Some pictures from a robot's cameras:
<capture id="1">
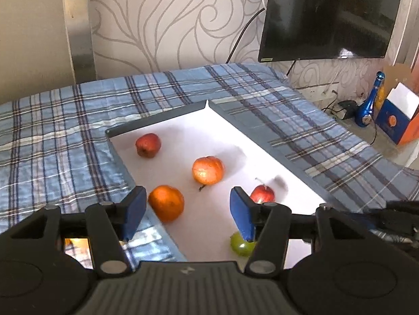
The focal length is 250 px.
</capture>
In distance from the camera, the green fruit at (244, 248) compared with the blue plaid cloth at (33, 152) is closer.
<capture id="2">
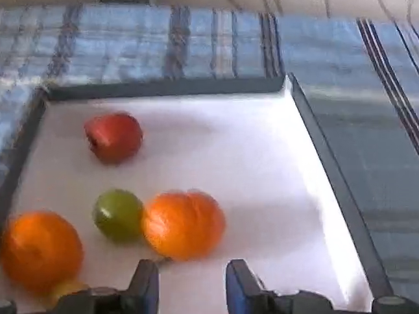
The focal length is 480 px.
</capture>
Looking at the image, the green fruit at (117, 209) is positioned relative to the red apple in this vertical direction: down.
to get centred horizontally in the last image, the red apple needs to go right.
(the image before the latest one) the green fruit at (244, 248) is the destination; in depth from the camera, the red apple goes closer
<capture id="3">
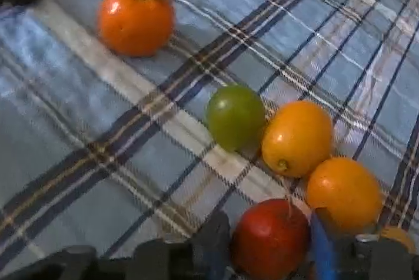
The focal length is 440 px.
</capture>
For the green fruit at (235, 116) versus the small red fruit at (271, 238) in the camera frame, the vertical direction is up.
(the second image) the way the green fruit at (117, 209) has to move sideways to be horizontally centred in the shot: right.
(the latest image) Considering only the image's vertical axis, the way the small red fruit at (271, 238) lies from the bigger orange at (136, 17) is down.
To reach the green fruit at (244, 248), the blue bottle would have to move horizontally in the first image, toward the left.
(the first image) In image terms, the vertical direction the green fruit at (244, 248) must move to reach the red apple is up.
